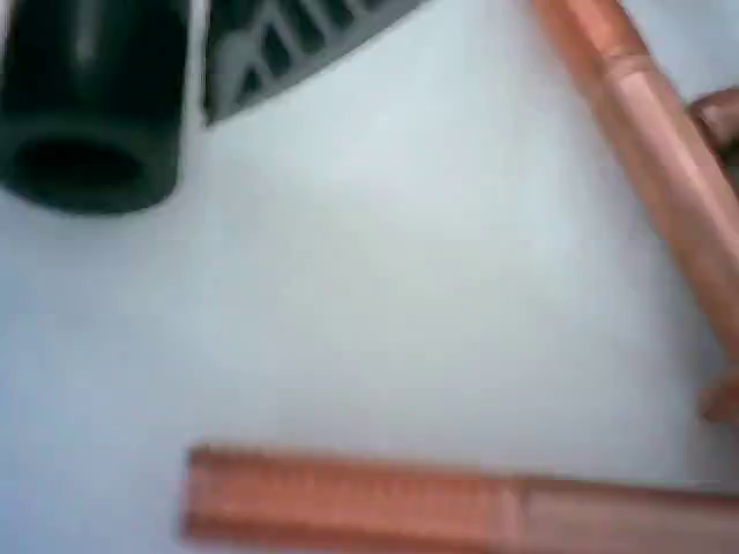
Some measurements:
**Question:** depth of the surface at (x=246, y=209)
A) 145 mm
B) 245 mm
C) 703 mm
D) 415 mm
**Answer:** A

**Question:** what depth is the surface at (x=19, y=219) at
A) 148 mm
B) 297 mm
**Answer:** A

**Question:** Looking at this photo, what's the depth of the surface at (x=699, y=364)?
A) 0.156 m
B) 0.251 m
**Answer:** A

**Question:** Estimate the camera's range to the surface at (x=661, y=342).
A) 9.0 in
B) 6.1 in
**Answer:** B

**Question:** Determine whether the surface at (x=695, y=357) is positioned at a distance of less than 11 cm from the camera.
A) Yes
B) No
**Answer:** B

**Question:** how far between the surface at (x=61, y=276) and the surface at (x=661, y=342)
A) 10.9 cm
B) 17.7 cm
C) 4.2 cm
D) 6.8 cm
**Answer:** B

